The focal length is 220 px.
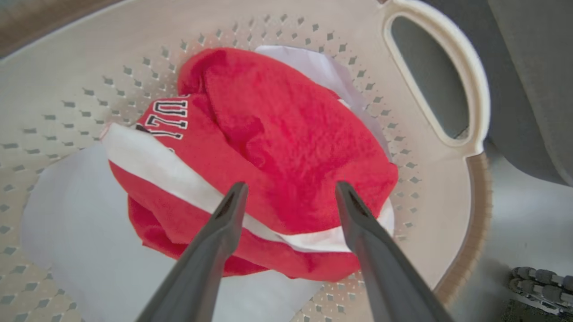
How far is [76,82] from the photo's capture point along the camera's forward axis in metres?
0.126

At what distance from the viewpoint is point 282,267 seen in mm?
134

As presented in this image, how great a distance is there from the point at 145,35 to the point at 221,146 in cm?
8.2

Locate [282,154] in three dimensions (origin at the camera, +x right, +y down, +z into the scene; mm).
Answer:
(-3, -12, 153)

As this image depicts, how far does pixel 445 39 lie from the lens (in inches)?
4.76

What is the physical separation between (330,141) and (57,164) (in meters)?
0.201

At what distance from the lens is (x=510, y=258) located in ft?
1.160

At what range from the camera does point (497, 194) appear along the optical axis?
1.205ft

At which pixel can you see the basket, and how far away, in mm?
(89, 67), 124 mm

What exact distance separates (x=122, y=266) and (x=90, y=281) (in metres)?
0.022

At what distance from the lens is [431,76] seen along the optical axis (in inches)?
13.05

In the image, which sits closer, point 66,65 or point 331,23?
point 66,65

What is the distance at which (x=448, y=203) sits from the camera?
0.148 m

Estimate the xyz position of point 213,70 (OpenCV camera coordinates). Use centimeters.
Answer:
(-5.3, -7.2, 15.5)

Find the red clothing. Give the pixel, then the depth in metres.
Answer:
(277, 134), 0.154 metres

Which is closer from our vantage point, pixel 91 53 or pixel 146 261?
pixel 91 53

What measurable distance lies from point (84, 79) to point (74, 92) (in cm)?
1.2

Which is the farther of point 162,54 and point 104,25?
point 162,54

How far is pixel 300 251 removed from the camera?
0.133m
